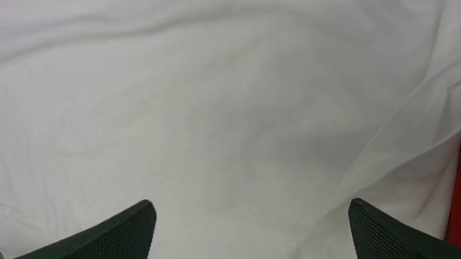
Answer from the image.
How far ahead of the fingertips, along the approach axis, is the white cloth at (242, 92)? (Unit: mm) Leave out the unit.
94
